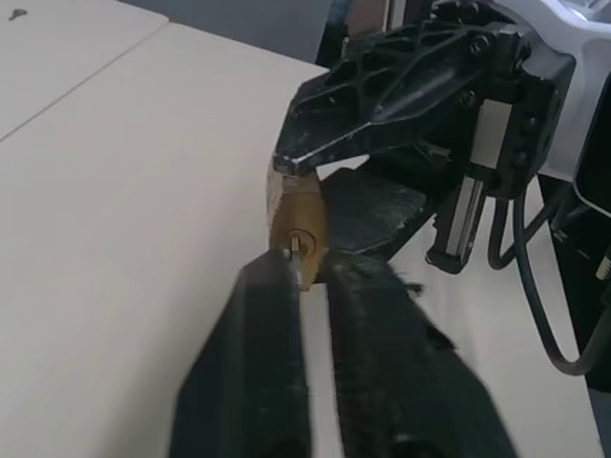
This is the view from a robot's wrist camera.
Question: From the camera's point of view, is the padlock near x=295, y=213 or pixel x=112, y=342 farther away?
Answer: Pixel x=112, y=342.

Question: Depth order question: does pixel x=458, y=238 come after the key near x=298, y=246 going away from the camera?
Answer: Yes

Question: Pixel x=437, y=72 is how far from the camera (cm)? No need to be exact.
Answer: Looks like 15 centimeters.

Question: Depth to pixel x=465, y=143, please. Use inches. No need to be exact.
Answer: The camera is 7 inches from pixel x=465, y=143.

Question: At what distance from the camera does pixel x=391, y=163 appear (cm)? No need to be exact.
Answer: Estimated at 17 centimeters.

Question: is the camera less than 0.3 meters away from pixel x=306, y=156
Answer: Yes

